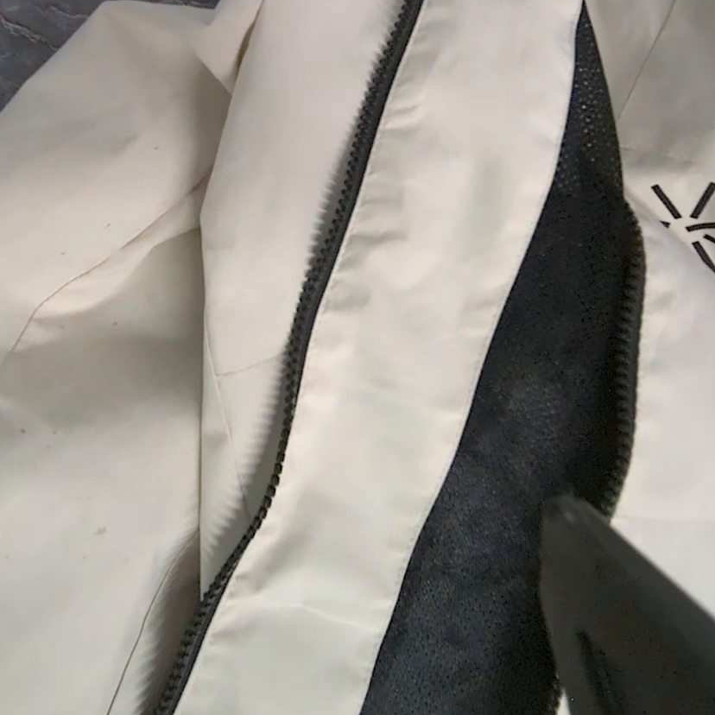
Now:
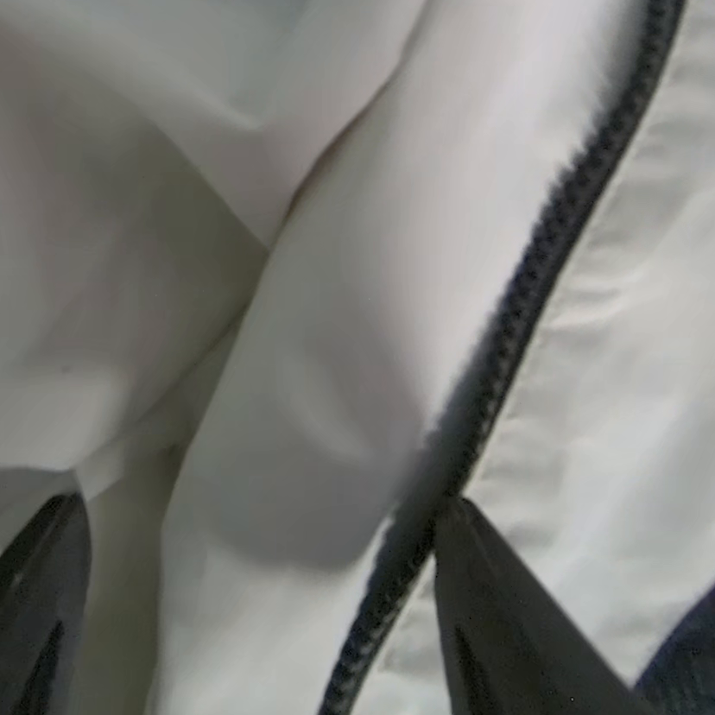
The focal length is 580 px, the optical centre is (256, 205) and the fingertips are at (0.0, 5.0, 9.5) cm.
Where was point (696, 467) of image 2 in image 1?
[479, 195]
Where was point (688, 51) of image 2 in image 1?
out of view
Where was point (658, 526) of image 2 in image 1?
[478, 236]
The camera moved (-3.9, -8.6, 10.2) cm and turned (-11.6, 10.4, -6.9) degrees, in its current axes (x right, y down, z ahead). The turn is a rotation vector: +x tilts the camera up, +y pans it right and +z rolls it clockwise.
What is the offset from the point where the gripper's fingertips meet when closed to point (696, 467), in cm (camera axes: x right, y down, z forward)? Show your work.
Same point in image 1: (479, 195)
Lens distortion: small
Without the rotation = (479, 195) rotated by (11.6, -10.4, 6.9) degrees = (374, 99)
Shift in y = 99 − 467 = -368 px
Pixels from centre = 99 − 205 = -106 px
Depth = (focal length × move down − pixels from centre × move ahead) ÷ shift = (580 × (-8.6) − (-106) × 10.2) ÷ (-368) = (-4988 − (-1081.2)) ÷ (-368) = -3906.8 ÷ (-368) = 10.6 cm
Right of the camera ≈ 8.1 cm
Down from the camera ≈ 4.5 cm
From the fingertips = (right, down, depth) − fingertips = (8.1, 4.5, 10.6) − (0.0, 5.0, 9.5) = (8.1, -0.5, 1.1) cm
Would closing now pinch that exact spot? no
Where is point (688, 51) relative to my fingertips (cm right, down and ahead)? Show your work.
Same point in image 1: out of view, so can't triangulate
Depth by eye ≈ 9.2 cm
Right of the camera ≈ 6.9 cm
Down from the camera ≈ -2.3 cm
From the fingertips = (right, down, depth) − fingertips = (6.9, -2.3, 9.2) − (0.0, 5.0, 9.5) = (6.9, -7.3, -0.3) cm
Would closing now pinch that exact spot? no
